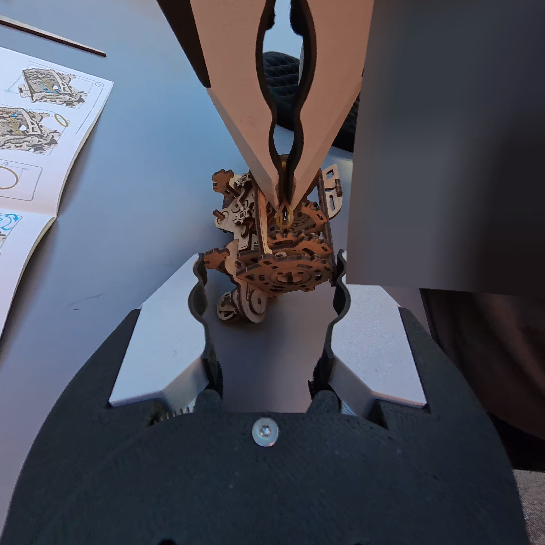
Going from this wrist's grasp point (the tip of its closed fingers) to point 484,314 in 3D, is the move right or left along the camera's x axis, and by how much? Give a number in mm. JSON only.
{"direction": "right", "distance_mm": 184}

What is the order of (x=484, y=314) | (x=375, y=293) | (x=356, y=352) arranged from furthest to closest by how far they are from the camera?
(x=484, y=314)
(x=375, y=293)
(x=356, y=352)

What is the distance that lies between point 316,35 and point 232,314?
0.130 m

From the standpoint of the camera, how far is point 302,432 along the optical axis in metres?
0.050

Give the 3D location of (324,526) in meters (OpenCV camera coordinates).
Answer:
(0.009, 0.043, 0.038)

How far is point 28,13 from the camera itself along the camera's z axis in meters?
0.209

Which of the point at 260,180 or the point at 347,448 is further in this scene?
the point at 260,180

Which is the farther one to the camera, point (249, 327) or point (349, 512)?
point (249, 327)

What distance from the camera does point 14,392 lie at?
11.3 cm

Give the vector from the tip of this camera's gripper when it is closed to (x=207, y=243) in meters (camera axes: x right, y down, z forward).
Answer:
(-0.050, -0.008, 0.026)

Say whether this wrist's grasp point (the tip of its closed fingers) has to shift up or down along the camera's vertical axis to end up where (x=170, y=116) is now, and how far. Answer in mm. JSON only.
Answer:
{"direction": "up", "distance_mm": 134}

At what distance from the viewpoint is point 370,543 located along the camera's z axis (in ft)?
0.121

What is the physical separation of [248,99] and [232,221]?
0.220 feet

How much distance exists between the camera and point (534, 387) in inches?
7.01

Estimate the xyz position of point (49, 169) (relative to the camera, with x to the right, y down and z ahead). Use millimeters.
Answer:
(-154, -71, 158)

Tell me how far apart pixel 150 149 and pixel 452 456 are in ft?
0.825

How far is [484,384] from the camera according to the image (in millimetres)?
211

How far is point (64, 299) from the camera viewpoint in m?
0.135

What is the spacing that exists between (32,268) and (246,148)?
0.145 meters

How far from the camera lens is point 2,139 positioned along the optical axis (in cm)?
15.5

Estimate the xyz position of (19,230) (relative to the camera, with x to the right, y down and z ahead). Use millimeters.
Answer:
(-151, -25, 137)

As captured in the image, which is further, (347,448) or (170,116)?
(170,116)

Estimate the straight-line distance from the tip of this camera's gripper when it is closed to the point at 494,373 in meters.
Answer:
0.226

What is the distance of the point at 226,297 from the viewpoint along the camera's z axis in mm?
144

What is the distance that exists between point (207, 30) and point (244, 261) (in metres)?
0.096

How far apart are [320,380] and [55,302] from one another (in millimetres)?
175

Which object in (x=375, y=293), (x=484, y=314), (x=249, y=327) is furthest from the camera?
(x=484, y=314)
